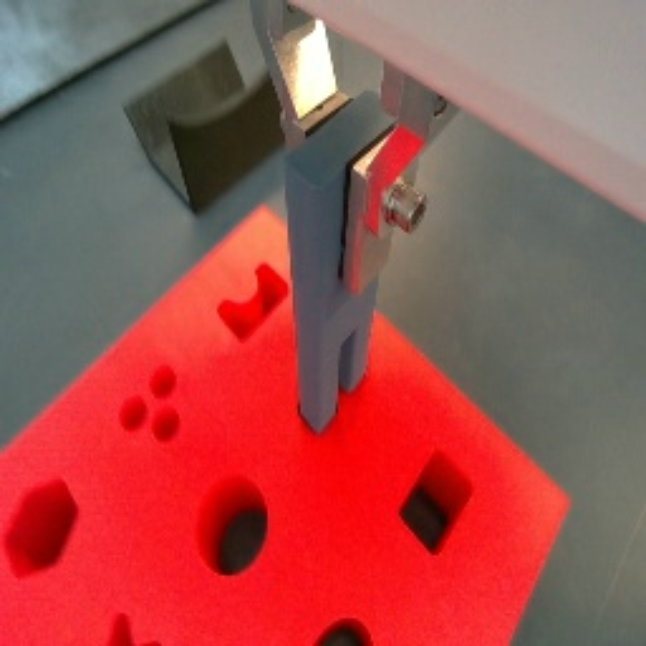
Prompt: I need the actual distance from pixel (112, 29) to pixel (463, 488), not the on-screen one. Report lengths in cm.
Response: I'd say 50.4 cm.

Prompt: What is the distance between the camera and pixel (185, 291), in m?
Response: Somewhere near 0.250 m.

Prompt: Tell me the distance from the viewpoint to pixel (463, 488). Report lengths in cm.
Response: The camera is 20.2 cm from pixel (463, 488).

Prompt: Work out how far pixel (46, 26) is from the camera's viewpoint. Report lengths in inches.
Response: Roughly 16.2 in.

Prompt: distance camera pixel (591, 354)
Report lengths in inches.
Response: The camera is 11.0 in from pixel (591, 354).

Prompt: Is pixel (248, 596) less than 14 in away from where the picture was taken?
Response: Yes

